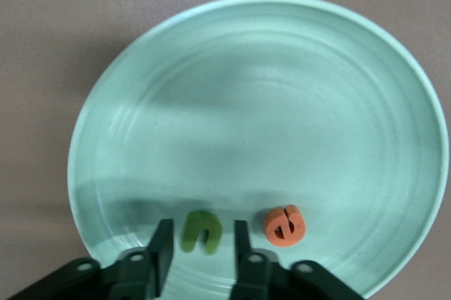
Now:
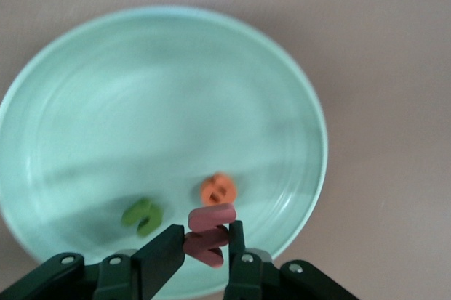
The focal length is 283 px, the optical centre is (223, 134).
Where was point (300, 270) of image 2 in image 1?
on the gripper
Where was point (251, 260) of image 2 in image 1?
on the gripper
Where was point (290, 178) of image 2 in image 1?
[369, 241]
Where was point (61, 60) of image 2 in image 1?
[217, 16]
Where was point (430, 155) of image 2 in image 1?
out of view
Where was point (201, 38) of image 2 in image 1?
[362, 56]
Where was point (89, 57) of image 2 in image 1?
[242, 26]
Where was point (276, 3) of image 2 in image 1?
[441, 54]
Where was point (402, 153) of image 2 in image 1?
out of view
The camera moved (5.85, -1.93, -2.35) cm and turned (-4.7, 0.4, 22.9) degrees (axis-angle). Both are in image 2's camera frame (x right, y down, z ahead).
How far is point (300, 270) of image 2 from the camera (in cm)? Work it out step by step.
Same point in image 1: it moves with the camera, so can't triangulate
Estimated depth ≈ 10.6 cm
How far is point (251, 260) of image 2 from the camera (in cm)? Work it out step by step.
Same point in image 1: it moves with the camera, so can't triangulate
Estimated depth ≈ 11.5 cm
